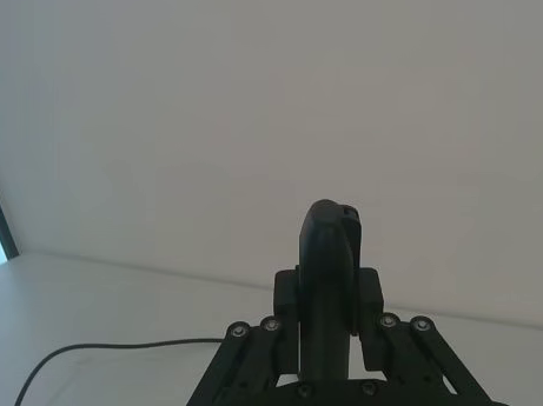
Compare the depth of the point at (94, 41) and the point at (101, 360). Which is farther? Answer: The point at (94, 41).
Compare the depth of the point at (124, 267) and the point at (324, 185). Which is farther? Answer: The point at (124, 267).
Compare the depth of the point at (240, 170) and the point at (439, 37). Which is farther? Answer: The point at (240, 170).
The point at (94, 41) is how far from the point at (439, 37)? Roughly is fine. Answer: 18 in.
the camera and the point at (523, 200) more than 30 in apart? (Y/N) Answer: N.
